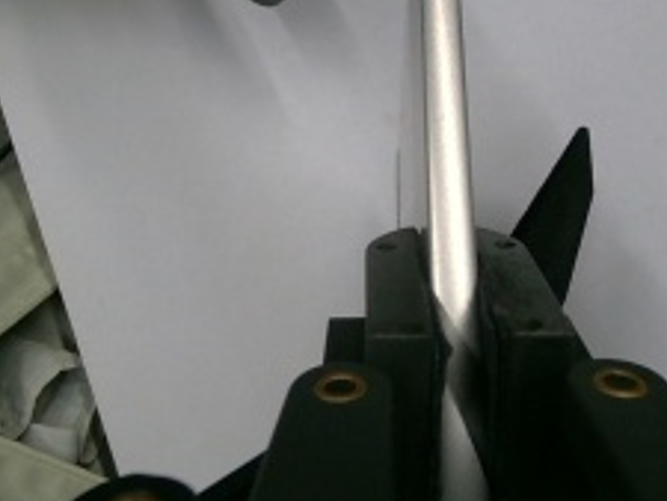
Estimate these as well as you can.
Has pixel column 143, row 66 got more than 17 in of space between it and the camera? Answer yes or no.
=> No.
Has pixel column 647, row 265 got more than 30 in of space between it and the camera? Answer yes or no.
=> No.
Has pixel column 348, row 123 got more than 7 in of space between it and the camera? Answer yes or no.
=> Yes.
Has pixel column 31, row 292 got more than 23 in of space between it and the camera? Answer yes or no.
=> No.
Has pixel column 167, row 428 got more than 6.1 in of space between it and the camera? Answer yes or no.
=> Yes.
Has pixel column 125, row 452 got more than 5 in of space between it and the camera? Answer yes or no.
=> Yes.
